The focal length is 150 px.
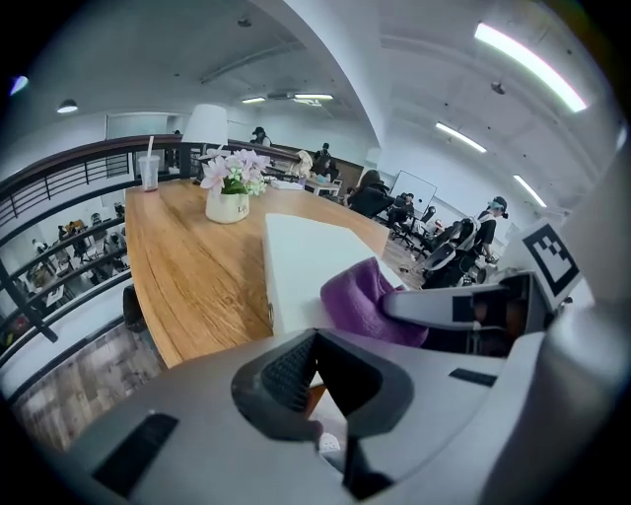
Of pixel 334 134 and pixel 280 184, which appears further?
pixel 334 134

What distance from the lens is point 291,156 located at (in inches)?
52.93

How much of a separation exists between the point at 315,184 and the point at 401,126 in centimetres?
386.9

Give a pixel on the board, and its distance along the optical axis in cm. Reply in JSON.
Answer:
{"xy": [295, 261], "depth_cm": 22.4}

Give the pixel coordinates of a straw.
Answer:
[151, 142]

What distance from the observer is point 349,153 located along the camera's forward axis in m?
4.039

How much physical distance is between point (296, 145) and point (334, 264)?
5944 mm

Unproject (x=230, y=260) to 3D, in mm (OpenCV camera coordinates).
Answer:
(-162, 12, 263)

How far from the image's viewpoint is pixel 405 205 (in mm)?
3373

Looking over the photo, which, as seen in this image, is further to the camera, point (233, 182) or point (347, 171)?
point (347, 171)

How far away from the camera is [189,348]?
4.98 inches

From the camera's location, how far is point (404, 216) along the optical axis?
10.461 feet

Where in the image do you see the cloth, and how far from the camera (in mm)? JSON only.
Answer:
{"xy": [365, 302], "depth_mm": 121}

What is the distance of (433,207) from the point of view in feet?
10.048

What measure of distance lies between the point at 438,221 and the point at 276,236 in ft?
15.119

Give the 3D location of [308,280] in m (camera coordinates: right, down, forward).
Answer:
(-0.009, 0.035, 0.199)

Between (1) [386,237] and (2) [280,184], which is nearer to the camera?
(1) [386,237]

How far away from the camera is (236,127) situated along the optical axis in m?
4.167

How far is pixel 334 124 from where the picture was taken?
3844 millimetres

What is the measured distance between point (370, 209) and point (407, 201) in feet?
9.587
